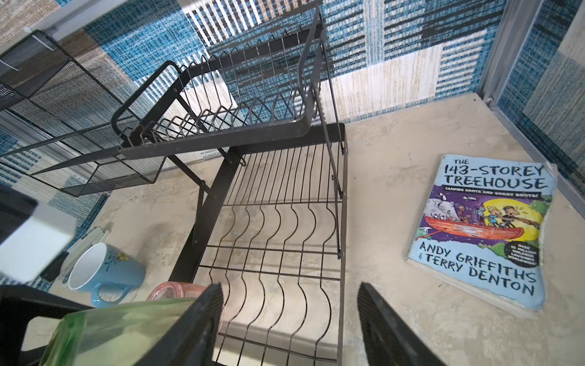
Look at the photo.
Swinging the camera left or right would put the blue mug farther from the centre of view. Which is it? Right.
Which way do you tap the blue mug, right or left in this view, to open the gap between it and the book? Left.
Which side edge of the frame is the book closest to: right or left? Right.
